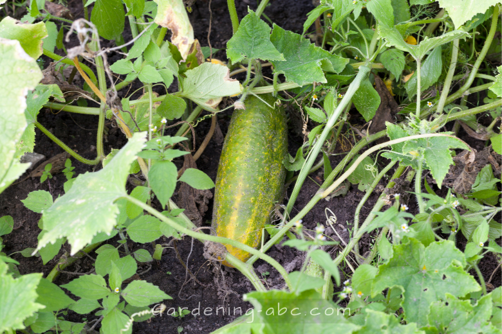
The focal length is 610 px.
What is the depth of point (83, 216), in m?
0.507
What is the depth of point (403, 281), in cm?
54.0
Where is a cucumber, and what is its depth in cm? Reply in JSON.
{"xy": [250, 174], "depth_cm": 73.5}
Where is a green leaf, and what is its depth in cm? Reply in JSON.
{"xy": [91, 202], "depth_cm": 51.9}
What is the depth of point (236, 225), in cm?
71.6
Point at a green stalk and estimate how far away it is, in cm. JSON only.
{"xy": [212, 238], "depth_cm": 54.0}
